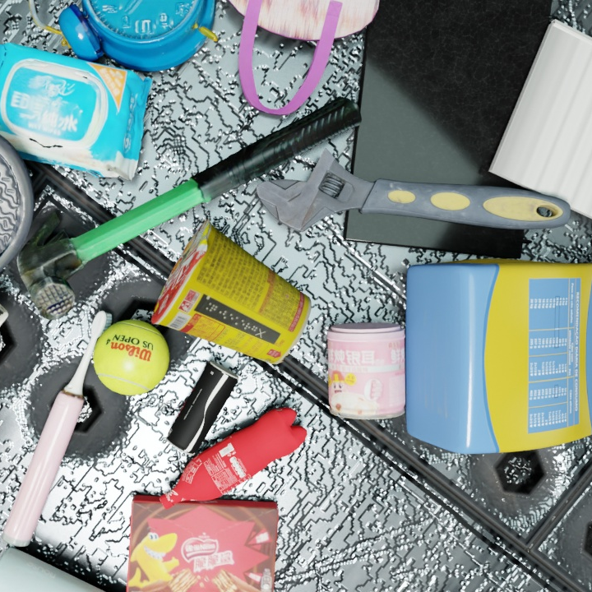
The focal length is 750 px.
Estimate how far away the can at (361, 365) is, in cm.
66.0
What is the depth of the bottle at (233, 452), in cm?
66.9
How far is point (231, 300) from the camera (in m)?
0.597
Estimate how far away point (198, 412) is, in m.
0.659
